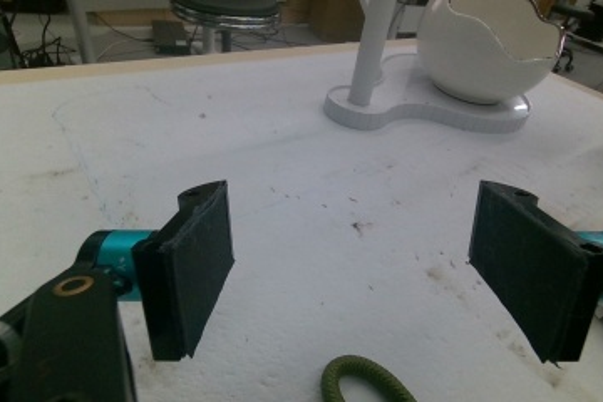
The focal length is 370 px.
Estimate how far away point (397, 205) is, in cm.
23.9
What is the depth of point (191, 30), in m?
2.068
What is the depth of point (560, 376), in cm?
16.4
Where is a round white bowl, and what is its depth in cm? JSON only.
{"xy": [491, 46], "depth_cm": 30.6}
